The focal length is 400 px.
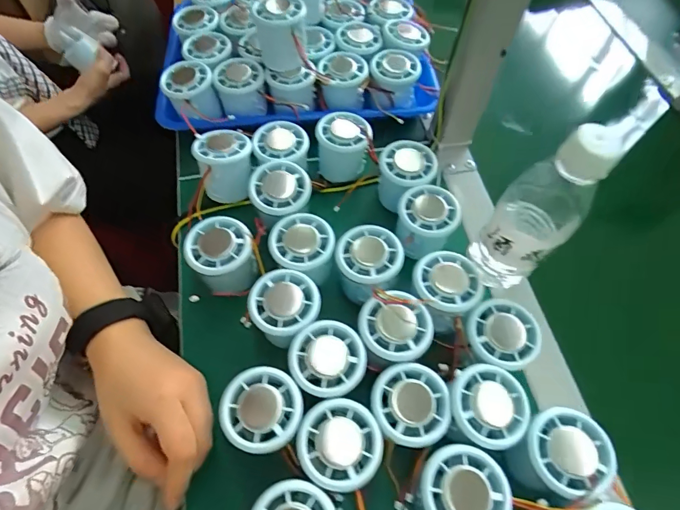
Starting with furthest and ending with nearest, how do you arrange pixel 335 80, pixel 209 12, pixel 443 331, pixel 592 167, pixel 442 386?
pixel 209 12 → pixel 335 80 → pixel 443 331 → pixel 442 386 → pixel 592 167

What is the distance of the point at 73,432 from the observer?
1.014 feet

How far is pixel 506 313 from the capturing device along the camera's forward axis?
1.069 feet

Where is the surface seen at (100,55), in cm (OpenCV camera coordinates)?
(-35.7, -29.8, 60.4)

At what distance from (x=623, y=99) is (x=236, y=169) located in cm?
86.9

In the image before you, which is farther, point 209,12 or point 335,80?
point 209,12

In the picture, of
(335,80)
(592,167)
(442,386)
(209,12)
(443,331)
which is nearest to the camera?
(592,167)

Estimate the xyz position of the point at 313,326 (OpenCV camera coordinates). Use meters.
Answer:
(-0.021, 0.056, 0.316)

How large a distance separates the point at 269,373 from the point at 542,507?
205 mm

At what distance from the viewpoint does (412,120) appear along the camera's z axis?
19.61 inches

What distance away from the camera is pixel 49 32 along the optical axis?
2.258 ft

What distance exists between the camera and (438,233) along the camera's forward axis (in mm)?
363

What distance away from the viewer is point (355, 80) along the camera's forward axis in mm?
449

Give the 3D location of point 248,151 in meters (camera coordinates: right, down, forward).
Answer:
(-0.092, -0.103, 0.404)

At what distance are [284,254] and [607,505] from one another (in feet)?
0.95

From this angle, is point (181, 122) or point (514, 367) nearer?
point (514, 367)

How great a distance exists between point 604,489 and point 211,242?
34.5 centimetres

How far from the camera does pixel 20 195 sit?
31.6cm

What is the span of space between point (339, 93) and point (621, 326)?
0.44 m

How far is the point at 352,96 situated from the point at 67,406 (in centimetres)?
40.7

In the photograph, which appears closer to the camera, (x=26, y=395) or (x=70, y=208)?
(x=26, y=395)

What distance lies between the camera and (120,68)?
670 millimetres

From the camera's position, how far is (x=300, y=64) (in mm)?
451
